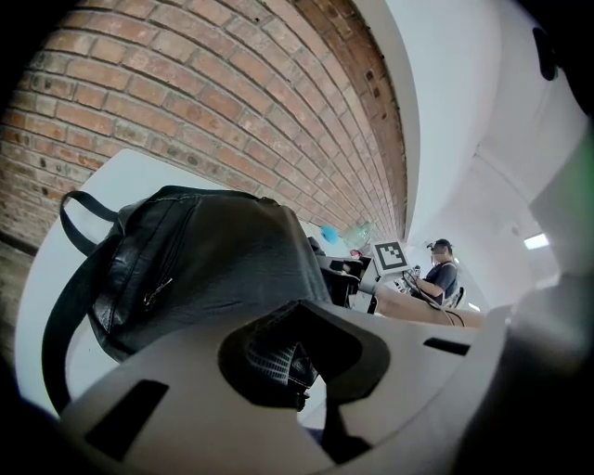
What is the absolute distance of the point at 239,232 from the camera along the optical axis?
0.165 meters

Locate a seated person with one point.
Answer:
(441,272)

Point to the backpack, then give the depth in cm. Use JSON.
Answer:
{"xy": [205, 264], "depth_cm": 12.4}

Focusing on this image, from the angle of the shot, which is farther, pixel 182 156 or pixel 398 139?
pixel 398 139

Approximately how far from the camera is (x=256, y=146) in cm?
38.1

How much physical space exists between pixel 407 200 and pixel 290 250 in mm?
1412

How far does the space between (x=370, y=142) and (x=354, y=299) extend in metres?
0.655

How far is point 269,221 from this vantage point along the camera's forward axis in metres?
0.195

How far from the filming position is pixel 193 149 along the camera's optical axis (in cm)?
30.5

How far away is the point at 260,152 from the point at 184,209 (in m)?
0.310

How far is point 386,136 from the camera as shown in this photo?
0.530 m

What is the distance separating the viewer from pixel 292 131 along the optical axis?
1.276ft

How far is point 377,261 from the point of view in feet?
0.732

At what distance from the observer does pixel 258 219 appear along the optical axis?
19.1 centimetres

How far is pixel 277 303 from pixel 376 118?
72.4 centimetres

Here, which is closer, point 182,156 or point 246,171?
point 182,156

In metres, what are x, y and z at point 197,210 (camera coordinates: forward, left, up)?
(0.188, 0.153, 0.036)

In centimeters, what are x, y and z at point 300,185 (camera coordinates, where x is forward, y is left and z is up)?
(56.9, -1.5, 20.3)

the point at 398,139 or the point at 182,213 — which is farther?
the point at 398,139
